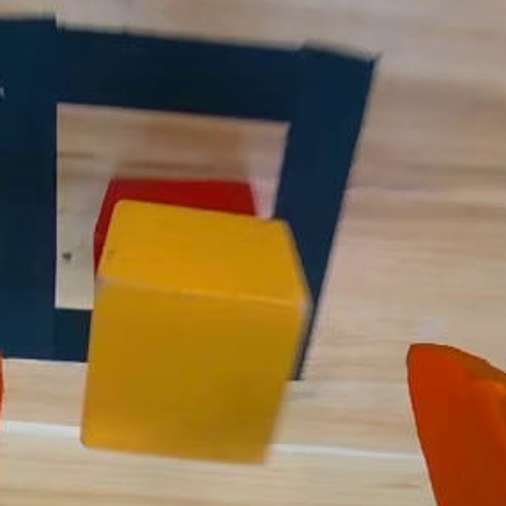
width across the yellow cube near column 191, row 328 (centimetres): 3.8
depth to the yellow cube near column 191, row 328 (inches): 5.0
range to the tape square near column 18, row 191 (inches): 7.8
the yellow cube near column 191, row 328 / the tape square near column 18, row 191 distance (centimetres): 9.4
